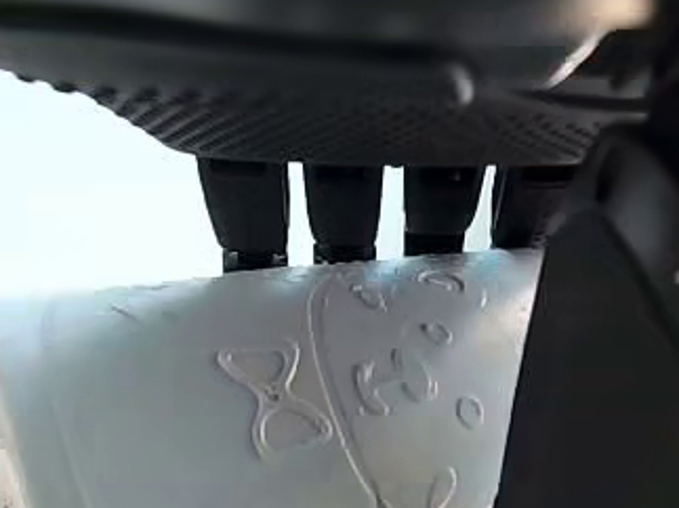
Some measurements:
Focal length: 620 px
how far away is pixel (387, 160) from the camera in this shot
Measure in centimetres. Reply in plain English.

8.5 centimeters from the camera.

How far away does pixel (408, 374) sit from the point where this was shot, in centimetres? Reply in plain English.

It's 9.4 centimeters away.

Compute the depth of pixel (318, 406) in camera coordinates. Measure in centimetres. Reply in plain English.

I'd say 8.6 centimeters.

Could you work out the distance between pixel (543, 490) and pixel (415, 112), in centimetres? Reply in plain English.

Approximately 4.3 centimeters.

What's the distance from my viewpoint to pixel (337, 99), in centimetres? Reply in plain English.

The depth is 6.5 centimeters.

